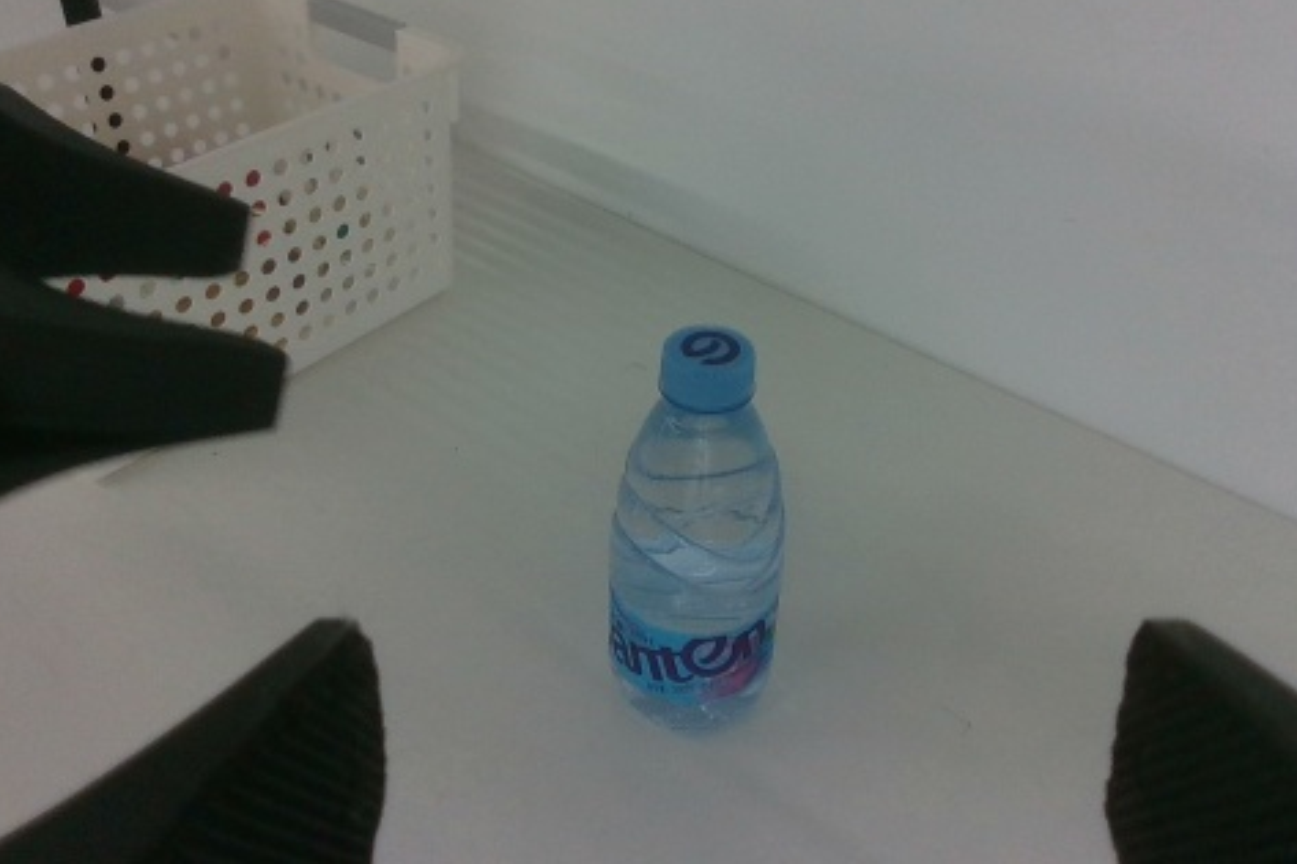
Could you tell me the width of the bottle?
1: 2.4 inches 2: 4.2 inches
1: 2.4 inches
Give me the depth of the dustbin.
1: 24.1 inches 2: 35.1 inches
1: 24.1 inches
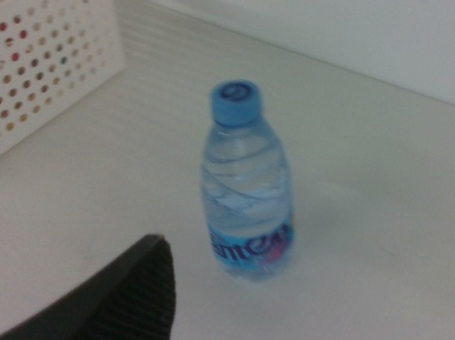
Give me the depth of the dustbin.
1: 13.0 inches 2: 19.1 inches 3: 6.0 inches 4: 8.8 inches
2: 19.1 inches
